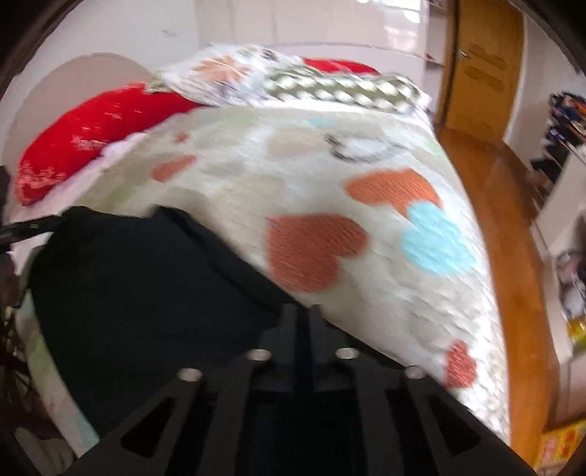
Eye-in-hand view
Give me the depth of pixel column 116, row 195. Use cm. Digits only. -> 30.6
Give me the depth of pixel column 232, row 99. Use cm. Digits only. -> 52.7
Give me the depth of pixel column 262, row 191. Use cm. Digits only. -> 25.1
